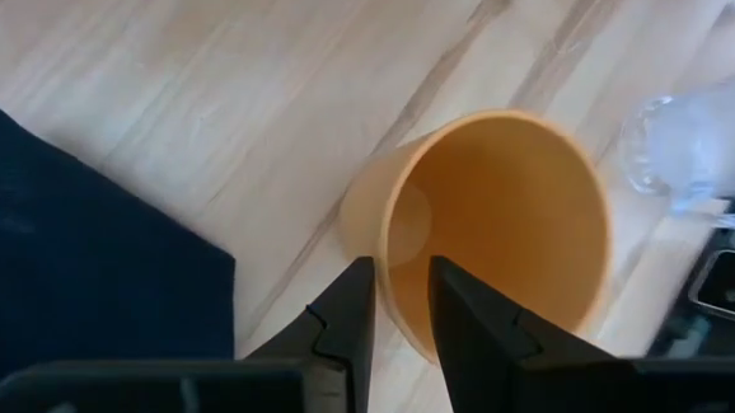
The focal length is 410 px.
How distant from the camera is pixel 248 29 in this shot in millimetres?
192

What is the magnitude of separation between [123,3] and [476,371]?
0.200 m

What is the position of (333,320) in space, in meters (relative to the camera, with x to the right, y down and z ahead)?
(-0.006, 0.020, 0.070)

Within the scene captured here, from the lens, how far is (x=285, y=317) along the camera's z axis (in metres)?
0.203

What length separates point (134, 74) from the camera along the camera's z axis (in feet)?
0.584

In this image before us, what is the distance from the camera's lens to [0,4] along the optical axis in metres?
0.163

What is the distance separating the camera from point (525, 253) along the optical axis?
15.3 cm

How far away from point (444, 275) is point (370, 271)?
17mm

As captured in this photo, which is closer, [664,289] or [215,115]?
[215,115]

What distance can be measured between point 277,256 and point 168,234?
50mm

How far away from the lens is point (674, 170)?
0.253 meters

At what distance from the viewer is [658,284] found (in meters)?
0.278

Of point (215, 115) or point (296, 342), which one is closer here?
point (296, 342)

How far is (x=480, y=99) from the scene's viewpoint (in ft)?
0.756

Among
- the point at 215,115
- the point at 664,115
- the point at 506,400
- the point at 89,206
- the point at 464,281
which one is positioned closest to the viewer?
the point at 506,400

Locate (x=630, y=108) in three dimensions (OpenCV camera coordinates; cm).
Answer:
(16.9, -6.3, 26.4)

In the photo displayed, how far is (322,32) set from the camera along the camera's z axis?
20.2 centimetres

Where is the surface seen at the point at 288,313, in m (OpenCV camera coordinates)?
(-0.039, 0.053, 0.203)

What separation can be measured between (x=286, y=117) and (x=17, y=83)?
0.358 feet

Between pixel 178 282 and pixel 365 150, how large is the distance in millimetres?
106

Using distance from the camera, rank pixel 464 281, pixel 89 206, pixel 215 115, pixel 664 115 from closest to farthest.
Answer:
pixel 464 281 → pixel 89 206 → pixel 215 115 → pixel 664 115

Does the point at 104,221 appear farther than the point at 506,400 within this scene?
Yes

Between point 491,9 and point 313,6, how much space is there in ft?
0.334
